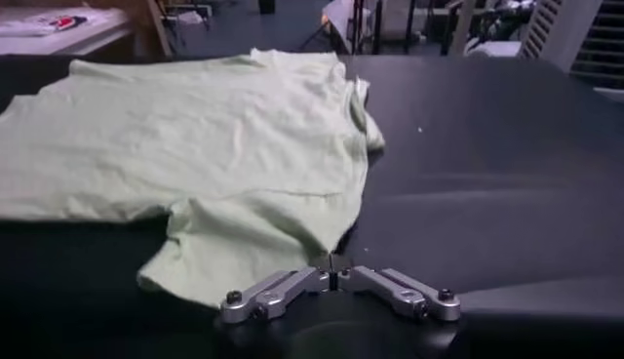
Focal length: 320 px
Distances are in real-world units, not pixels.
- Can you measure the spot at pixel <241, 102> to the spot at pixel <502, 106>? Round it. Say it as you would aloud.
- Forty centimetres.
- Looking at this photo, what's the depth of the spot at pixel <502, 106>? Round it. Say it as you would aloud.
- Forty-eight centimetres.
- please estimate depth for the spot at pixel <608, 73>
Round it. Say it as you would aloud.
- Ninety-eight centimetres.
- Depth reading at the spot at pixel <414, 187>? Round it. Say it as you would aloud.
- Thirty-four centimetres.
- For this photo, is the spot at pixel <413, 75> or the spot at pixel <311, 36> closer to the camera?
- The spot at pixel <413, 75>.
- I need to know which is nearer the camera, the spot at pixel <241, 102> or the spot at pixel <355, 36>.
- The spot at pixel <241, 102>.
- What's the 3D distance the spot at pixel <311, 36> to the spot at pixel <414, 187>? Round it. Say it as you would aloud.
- Three hundred seventy-one centimetres.
